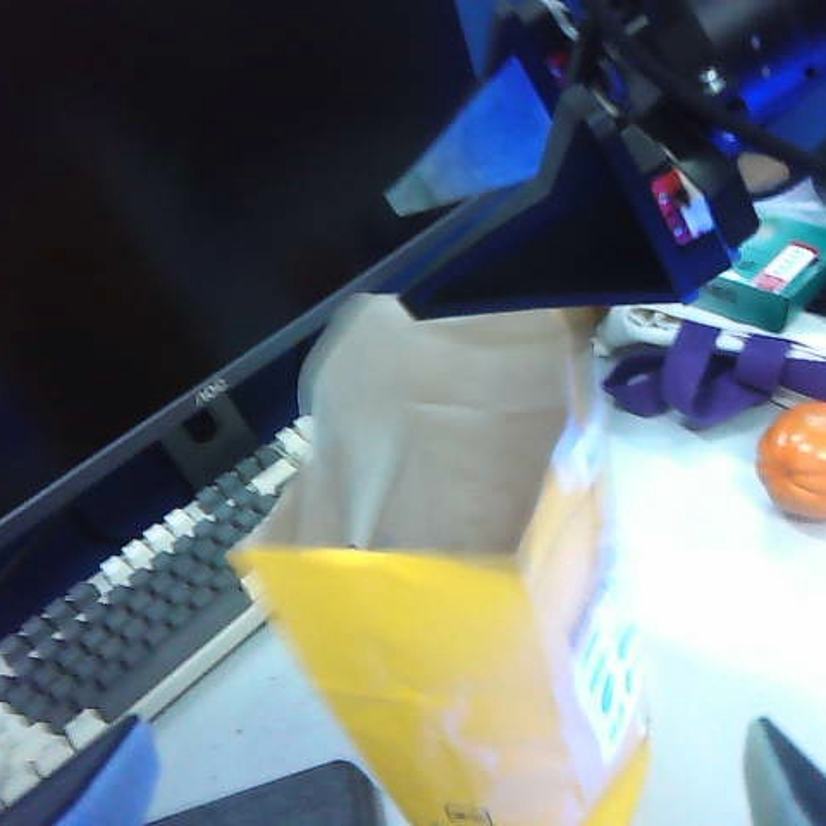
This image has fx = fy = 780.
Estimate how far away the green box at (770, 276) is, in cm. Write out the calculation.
Actual size ~ 10.8 cm
Endpoints: (732, 320), (816, 226)
Apparent size = sqrt((816 - 732)**2 + (320 - 226)**2) = 126 px
Distance = focal length * actual size / apparent size = 780 * 10.8 / 126 = 66.9 cm
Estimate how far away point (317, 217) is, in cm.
56.3
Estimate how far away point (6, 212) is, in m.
0.428
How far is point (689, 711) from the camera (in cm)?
46.4
